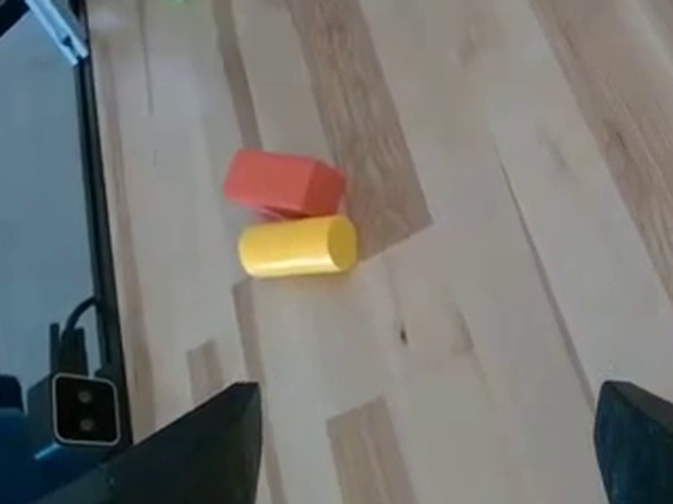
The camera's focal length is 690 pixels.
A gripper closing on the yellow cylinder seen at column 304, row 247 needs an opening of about 3 cm.
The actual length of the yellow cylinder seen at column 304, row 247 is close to 7 cm.
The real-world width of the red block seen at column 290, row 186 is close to 3 cm.
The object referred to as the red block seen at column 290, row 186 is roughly 7 cm long.
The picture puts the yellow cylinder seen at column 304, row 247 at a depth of 36 cm.
